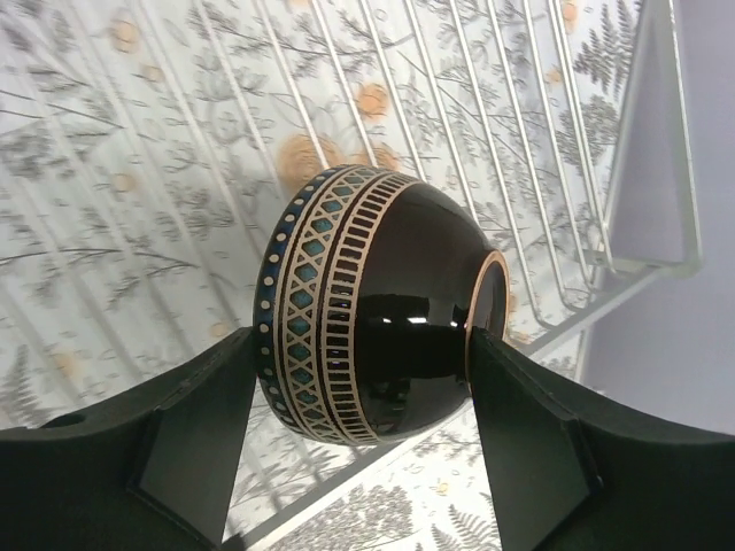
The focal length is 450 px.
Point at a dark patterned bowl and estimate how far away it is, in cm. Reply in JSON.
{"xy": [379, 276], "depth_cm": 13.1}
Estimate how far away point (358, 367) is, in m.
0.13
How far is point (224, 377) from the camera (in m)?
0.11
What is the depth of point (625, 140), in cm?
36.3
